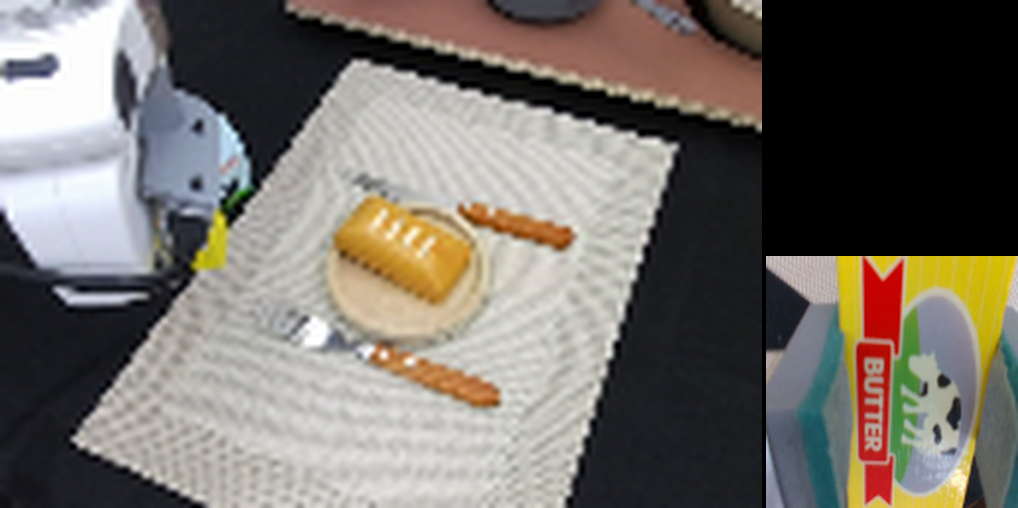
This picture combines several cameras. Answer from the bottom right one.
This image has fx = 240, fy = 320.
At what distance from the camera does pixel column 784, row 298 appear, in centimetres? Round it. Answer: 18 centimetres
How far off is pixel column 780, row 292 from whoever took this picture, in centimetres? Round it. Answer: 18 centimetres
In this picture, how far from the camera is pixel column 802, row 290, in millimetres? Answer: 178 millimetres
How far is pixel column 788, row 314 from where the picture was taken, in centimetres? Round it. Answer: 18 centimetres
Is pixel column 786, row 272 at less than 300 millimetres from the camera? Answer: yes
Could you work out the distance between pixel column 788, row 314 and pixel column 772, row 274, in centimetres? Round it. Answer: 2 centimetres
